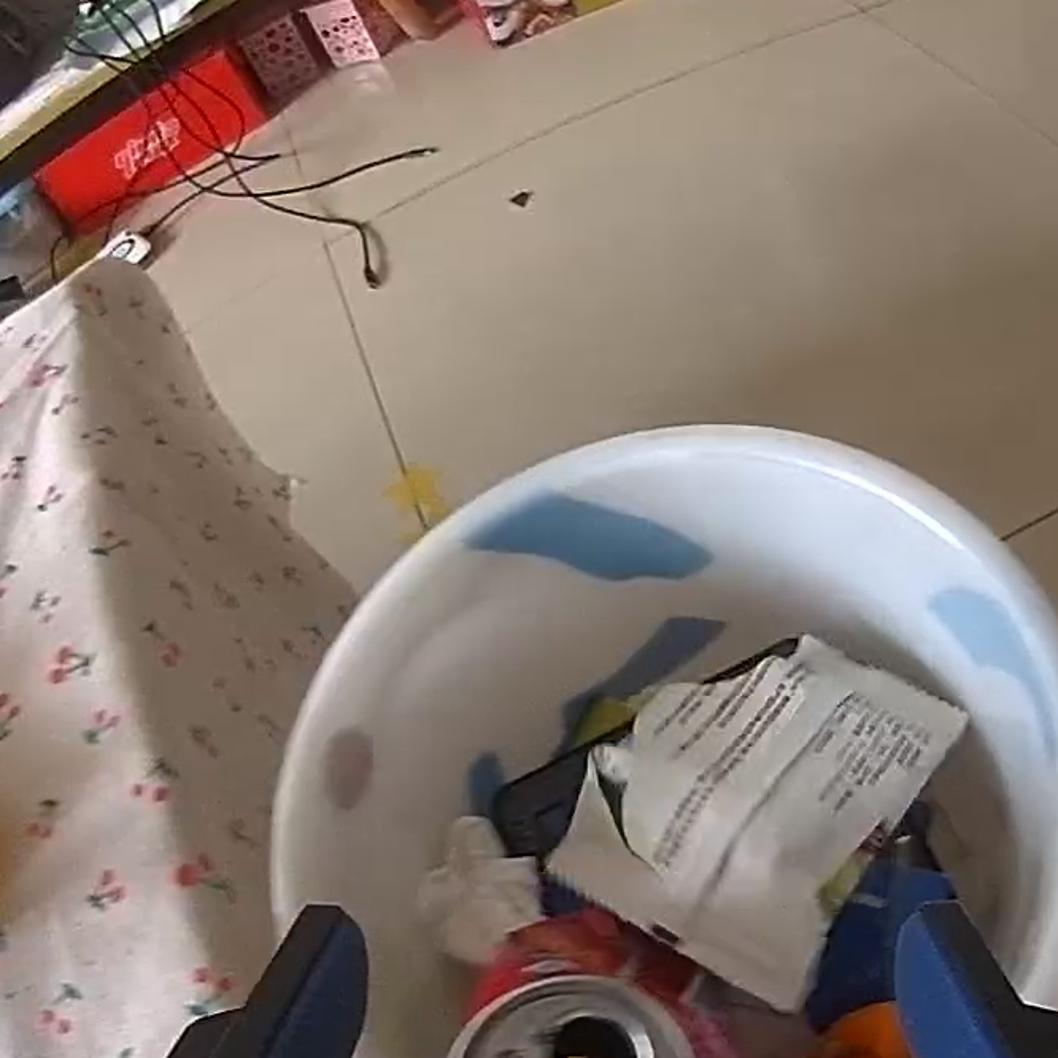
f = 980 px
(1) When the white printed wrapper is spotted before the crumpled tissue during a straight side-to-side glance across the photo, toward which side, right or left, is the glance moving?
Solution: Left.
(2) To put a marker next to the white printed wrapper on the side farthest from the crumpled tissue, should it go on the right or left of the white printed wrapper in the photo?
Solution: Right.
